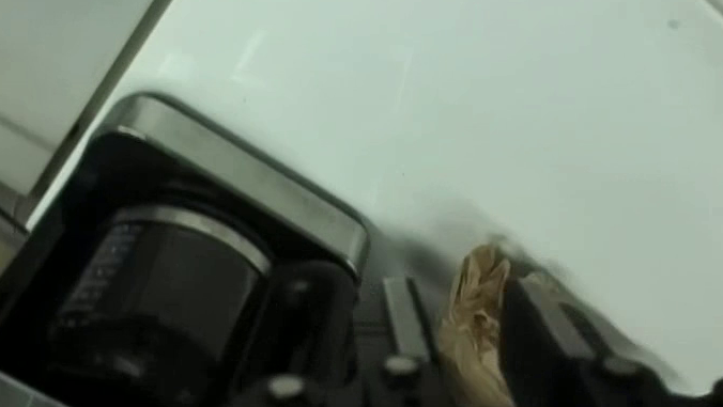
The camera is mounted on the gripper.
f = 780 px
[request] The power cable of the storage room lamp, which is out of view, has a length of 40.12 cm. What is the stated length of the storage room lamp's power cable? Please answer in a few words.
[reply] 40.12 cm
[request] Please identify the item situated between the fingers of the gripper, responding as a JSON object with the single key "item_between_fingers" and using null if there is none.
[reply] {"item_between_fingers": "crumpled brown paper bag"}
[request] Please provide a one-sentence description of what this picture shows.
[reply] The picture shows a black and silver coffee maker with a glass pot beside a white surface, with a crumpled brown paper bag between the dark fingers of a gripper.
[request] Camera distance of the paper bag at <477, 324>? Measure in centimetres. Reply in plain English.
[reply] Estimated at 51.8 cm.
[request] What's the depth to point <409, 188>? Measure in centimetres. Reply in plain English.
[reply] About 52.3 cm from the camera.
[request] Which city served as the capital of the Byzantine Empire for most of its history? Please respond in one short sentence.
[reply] Constantinople served as the capital of the Byzantine Empire for most of its history.
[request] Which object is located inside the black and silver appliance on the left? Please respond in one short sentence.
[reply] A dark glass pot with a metallic band is inside the appliance.
